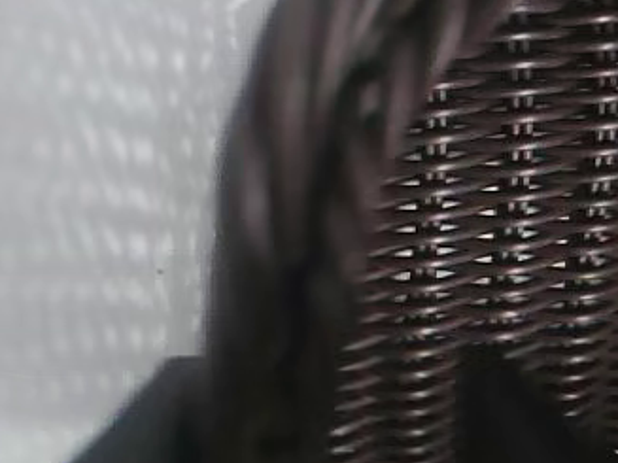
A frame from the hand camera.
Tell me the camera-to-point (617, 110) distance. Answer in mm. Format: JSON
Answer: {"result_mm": 230}
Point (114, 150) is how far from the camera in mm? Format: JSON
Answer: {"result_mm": 217}
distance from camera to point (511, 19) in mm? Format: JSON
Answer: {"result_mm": 219}
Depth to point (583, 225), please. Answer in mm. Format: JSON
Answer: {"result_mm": 229}
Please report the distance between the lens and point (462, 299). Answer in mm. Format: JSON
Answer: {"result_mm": 227}
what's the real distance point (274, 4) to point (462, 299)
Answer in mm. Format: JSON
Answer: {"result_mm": 80}
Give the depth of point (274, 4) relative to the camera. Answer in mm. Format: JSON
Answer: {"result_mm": 217}
